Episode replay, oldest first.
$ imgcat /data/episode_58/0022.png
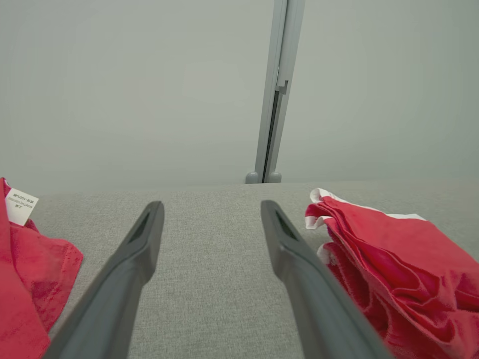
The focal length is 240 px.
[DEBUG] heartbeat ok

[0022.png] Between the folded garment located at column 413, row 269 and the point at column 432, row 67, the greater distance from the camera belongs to the point at column 432, row 67.
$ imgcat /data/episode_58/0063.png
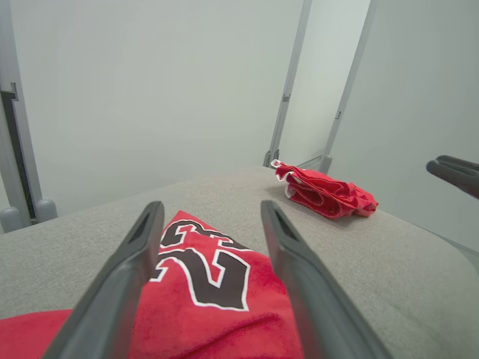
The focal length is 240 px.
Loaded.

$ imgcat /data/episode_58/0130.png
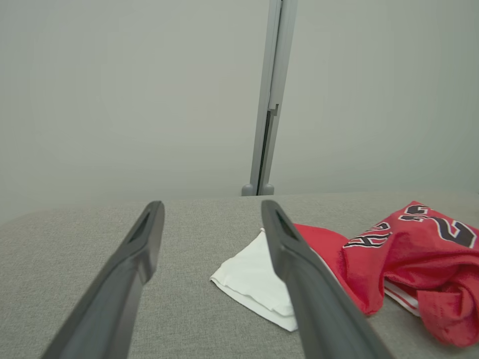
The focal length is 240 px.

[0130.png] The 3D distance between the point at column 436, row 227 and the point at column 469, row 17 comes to 84.3 centimeters.
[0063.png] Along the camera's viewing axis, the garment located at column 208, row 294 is 14.6 centimeters out.
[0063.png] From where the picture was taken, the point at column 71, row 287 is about 21.2 centimeters away.
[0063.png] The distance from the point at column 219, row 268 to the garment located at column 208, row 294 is 2.1 centimeters.
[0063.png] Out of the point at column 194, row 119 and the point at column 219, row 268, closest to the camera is the point at column 219, row 268.
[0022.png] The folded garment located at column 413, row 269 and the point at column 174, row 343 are 17.6 centimeters apart.
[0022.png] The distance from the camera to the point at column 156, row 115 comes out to 64.3 centimeters.
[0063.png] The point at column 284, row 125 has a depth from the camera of 122.1 centimeters.
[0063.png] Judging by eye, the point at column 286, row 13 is 94.1 centimeters from the camera.
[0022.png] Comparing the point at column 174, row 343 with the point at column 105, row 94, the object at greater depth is the point at column 105, row 94.
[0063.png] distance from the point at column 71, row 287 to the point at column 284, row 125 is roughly 113.5 centimeters
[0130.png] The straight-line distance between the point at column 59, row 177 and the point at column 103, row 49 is 39.3 centimeters.
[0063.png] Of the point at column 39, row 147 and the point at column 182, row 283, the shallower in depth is the point at column 182, row 283.
